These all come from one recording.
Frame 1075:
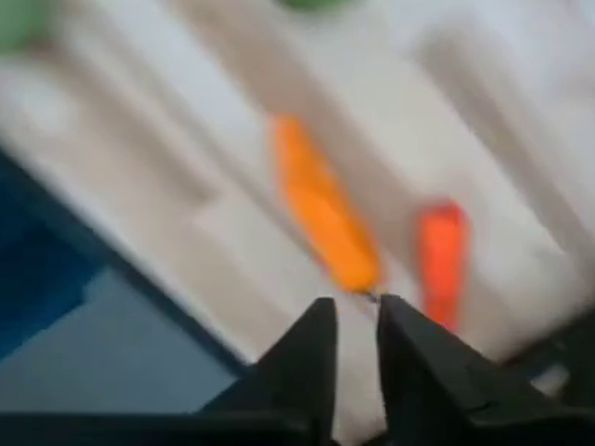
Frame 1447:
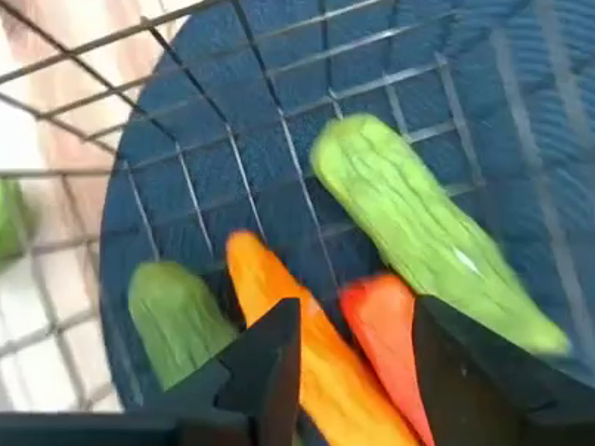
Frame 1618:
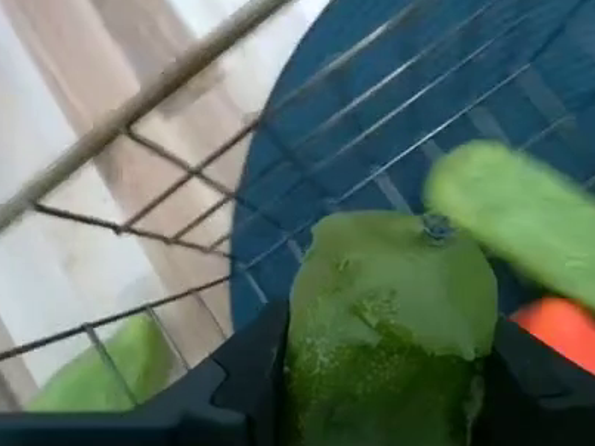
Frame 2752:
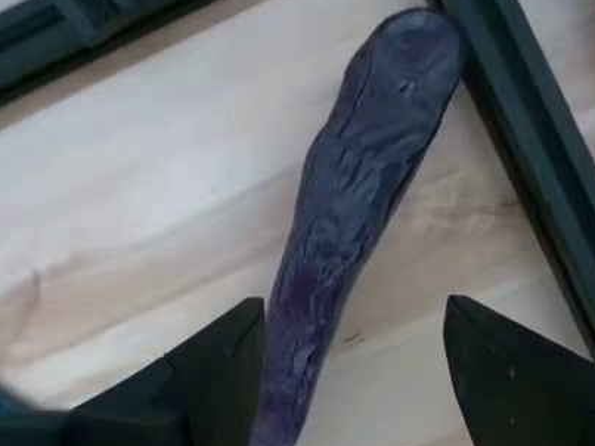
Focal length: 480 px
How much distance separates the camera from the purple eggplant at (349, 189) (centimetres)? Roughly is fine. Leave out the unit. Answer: 14
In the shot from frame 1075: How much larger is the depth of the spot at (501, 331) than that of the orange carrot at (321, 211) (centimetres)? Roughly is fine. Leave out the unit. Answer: 6
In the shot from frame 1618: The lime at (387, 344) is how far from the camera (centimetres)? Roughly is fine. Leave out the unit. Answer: 7
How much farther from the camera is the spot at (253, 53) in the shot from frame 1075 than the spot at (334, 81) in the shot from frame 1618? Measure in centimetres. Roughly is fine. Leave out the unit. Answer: 7
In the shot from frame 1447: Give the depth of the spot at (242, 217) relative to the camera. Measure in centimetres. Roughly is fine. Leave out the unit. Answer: 23
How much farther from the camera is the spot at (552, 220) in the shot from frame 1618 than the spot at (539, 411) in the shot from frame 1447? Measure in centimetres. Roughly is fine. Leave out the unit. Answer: 11
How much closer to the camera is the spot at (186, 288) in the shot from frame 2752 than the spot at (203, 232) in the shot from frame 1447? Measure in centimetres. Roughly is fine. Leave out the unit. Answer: 4
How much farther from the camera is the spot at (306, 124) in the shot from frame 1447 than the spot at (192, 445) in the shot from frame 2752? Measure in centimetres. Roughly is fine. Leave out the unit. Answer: 17
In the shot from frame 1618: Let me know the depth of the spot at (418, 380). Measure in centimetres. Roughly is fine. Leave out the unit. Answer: 7
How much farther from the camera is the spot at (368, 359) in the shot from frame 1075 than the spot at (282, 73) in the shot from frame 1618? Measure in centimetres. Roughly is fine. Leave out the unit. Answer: 14
